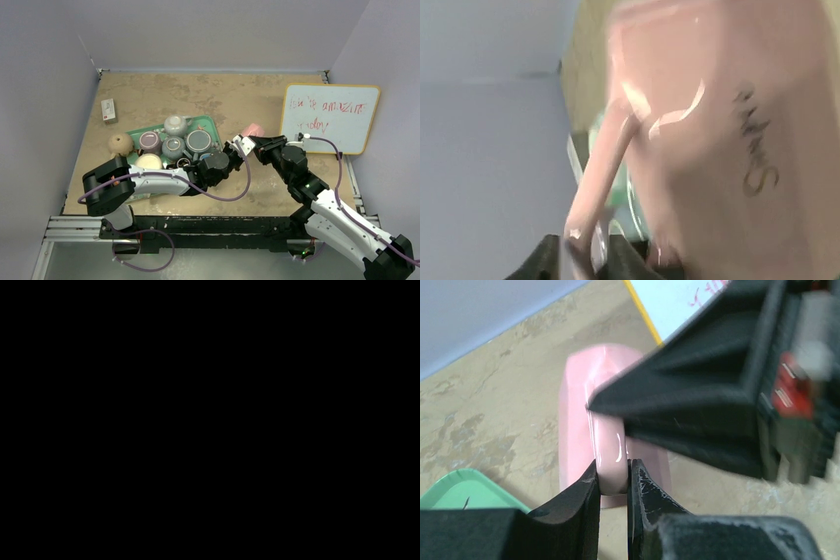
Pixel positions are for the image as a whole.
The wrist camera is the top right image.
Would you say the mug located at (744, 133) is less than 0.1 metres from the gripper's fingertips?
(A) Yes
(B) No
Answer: (A)
